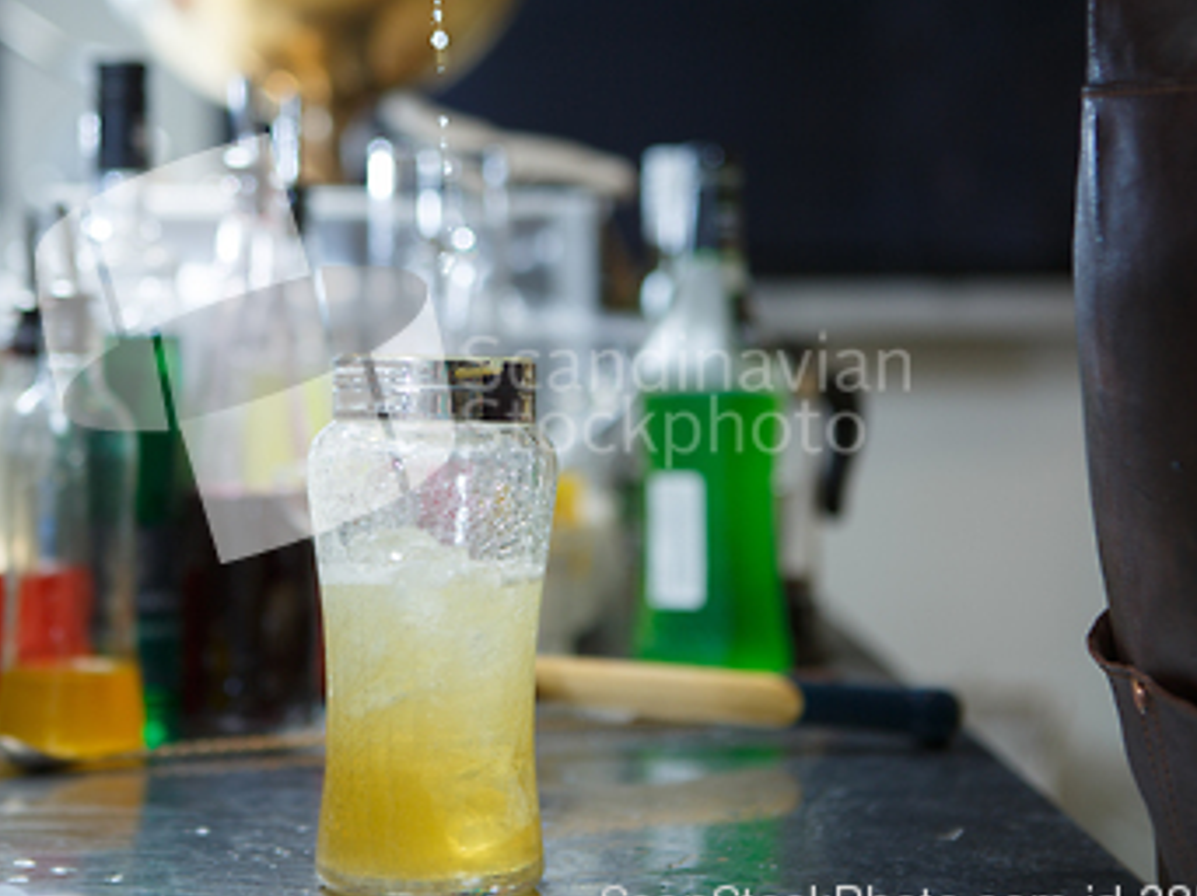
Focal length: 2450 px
**Question:** What does the green bottle located at 705,449 measure across, in m? No need to be exact.
**Answer:** Something like 0.07 metres.

**Question:** How big is the glass bottle located at 141,369 along its longest side, in m? No need to be exact.
**Answer:** 0.30 metres or so.

**Question:** Quick one: the glass bottle located at 141,369 or the green bottle located at 705,449, which is farther out from the camera?
**Answer:** I think the green bottle.

**Question:** The green bottle located at 705,449 length, in m? No need to be exact.
**Answer:** Estimated 0.27 metres.

